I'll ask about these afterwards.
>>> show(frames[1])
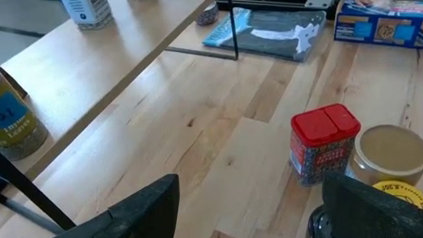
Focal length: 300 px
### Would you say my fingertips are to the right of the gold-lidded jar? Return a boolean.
False

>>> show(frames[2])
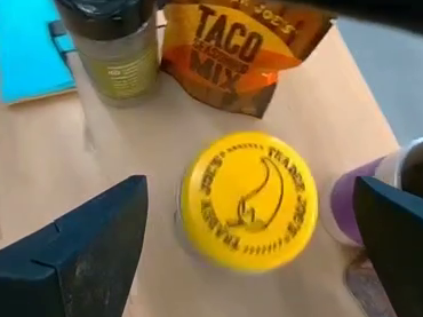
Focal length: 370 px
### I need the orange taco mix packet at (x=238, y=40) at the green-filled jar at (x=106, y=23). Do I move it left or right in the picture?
left

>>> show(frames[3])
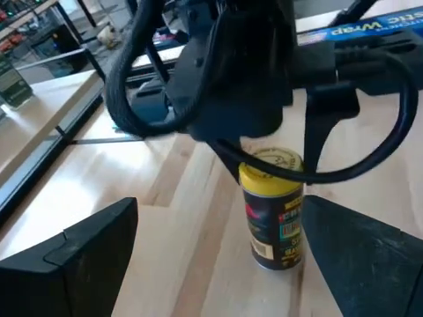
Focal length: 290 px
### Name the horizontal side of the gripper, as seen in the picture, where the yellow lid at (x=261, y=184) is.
right

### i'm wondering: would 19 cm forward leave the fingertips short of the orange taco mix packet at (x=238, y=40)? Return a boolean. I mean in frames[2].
False

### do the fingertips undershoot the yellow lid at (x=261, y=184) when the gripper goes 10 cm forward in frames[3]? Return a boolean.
False

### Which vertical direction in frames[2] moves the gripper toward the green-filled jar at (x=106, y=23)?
up

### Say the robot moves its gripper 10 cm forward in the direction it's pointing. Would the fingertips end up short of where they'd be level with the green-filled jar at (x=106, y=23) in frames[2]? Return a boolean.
False

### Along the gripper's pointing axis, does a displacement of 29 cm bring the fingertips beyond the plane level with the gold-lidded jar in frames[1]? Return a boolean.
True

